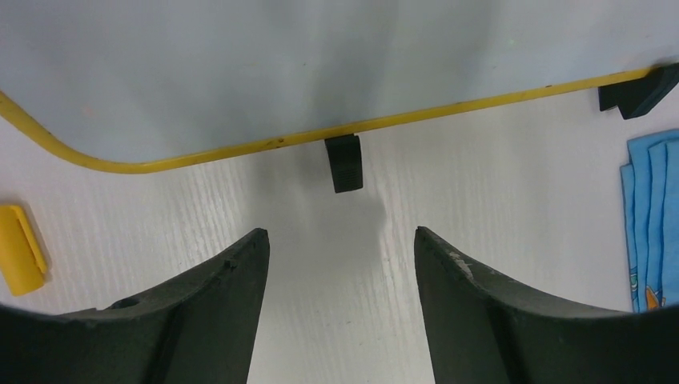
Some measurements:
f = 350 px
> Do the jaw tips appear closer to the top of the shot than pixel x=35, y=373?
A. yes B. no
A
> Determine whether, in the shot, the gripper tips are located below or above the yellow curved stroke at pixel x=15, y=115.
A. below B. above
A
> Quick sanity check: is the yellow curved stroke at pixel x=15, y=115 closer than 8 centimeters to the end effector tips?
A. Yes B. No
B
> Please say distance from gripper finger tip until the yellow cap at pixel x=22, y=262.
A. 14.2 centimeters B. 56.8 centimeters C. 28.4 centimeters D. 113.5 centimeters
A
